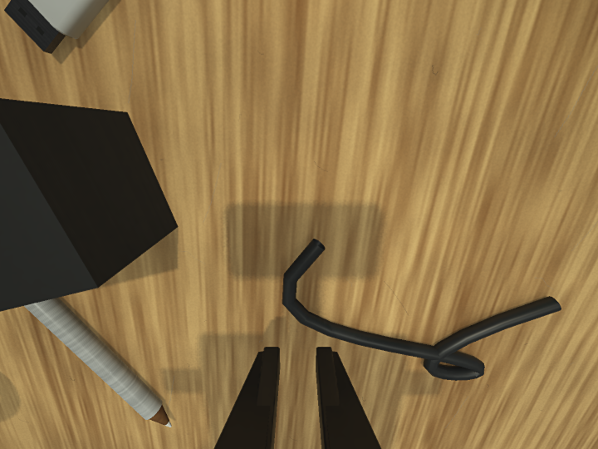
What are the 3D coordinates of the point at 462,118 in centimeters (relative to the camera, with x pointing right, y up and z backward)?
(5.8, 3.8, -9.4)

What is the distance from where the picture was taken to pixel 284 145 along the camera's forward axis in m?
0.099

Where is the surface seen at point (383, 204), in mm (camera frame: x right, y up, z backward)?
(34, 8, -105)

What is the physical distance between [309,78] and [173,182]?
0.064 m

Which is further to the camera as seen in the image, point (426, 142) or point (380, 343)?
point (380, 343)

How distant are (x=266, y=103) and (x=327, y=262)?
0.220 feet

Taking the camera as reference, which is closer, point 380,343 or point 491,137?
point 491,137

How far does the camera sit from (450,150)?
0.322 ft

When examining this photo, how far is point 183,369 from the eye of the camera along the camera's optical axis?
13.6 centimetres

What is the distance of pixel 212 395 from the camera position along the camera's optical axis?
14.2cm

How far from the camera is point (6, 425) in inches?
5.99

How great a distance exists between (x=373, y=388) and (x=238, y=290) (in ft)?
0.291

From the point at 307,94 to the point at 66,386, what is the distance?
0.190 metres

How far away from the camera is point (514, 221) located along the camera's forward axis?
0.351ft

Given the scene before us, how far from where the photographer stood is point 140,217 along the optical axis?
0.089m

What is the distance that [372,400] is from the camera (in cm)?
14.1

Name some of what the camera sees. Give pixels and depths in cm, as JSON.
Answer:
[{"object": "pen", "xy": [100, 358], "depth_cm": 12.4}, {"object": "cube", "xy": [72, 199], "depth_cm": 6.6}]
